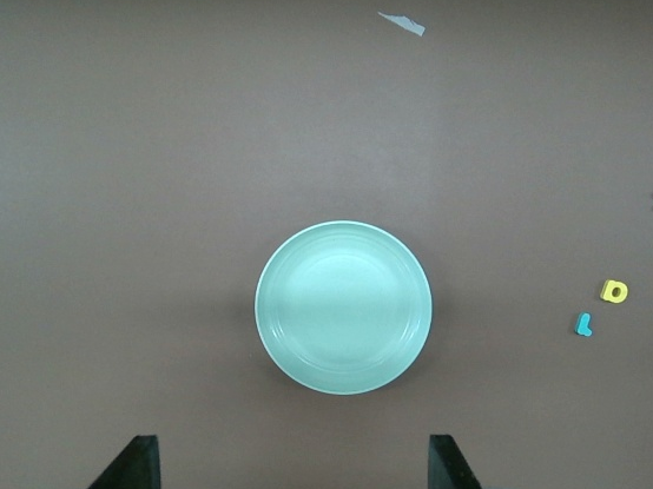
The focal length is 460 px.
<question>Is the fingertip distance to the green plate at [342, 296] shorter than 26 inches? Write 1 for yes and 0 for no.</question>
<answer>1</answer>
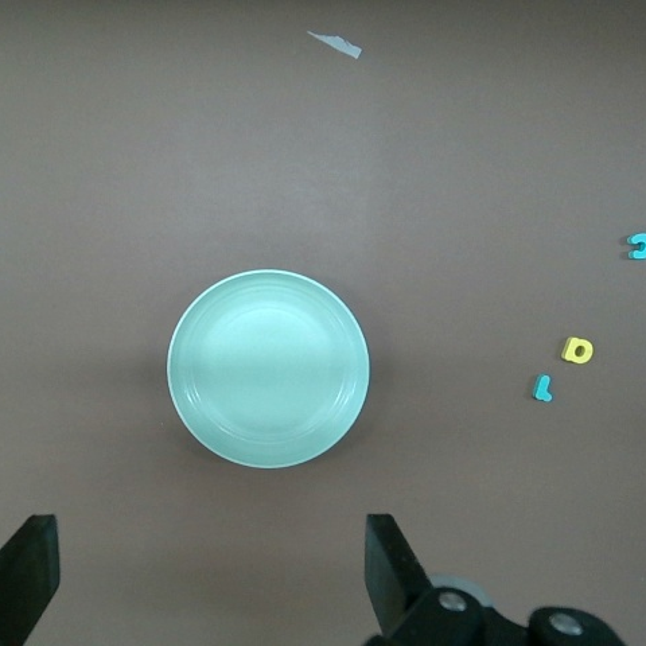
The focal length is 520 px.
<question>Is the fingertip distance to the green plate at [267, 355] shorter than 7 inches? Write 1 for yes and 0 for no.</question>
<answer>0</answer>
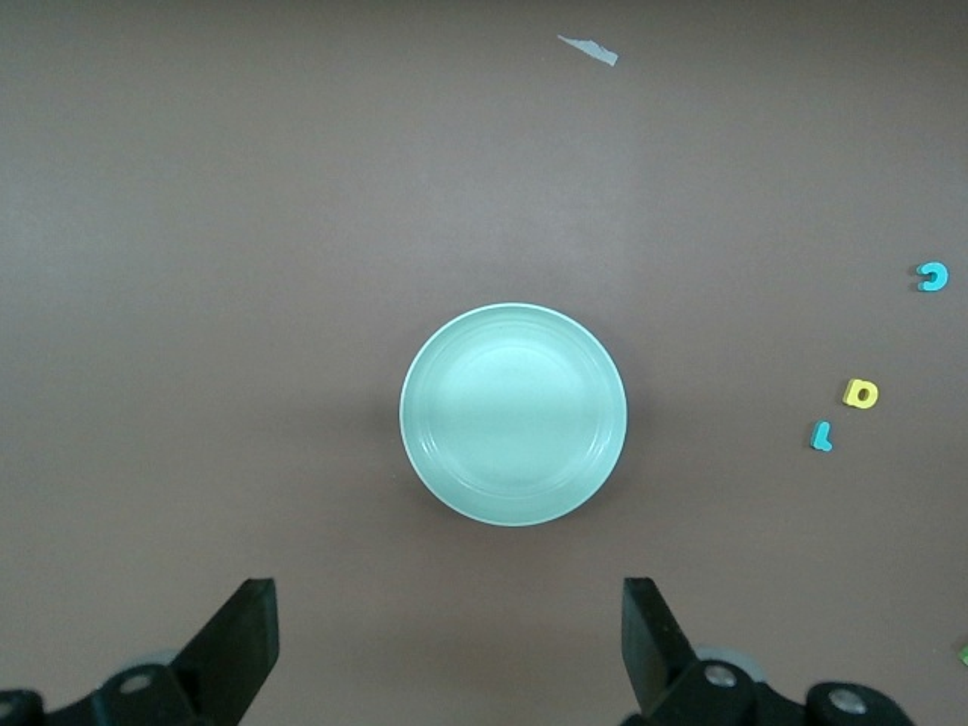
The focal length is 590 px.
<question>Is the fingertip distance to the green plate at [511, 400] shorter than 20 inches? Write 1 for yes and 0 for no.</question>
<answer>1</answer>
